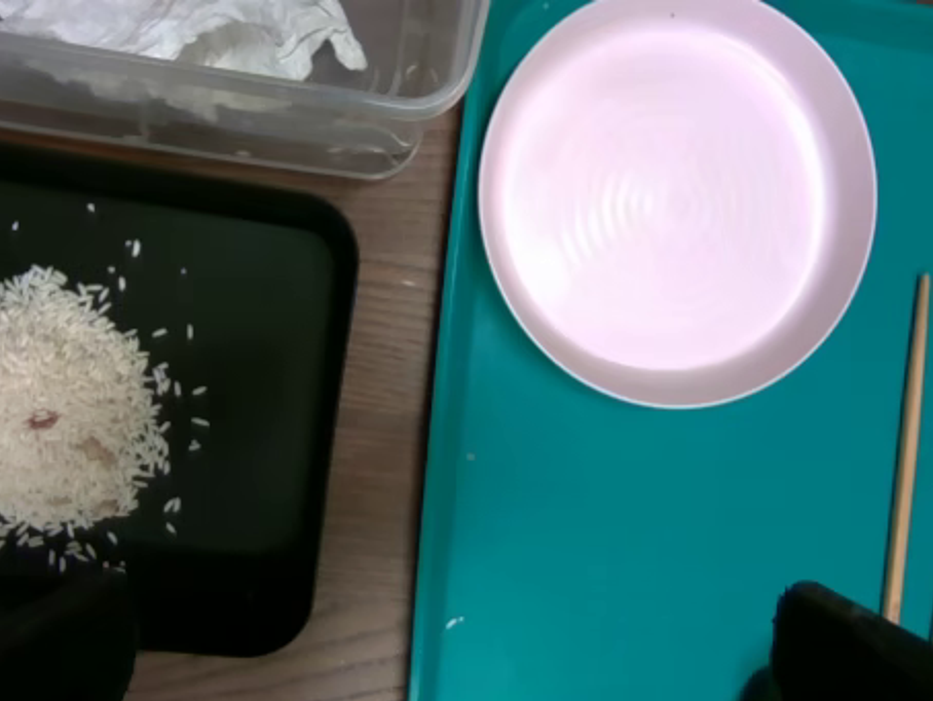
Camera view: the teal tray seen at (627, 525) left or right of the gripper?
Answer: Pretty sure it's right.
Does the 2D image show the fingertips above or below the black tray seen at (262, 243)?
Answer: In the 2D image, the fingertips are below the black tray seen at (262, 243).
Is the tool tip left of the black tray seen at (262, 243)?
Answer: no
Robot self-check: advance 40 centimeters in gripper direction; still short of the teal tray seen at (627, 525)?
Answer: no
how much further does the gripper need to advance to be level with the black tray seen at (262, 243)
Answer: Approximately 8.4 inches.
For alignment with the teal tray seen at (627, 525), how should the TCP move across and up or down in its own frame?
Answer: Move the gripper 3.2 inches right and 5.4 inches down.
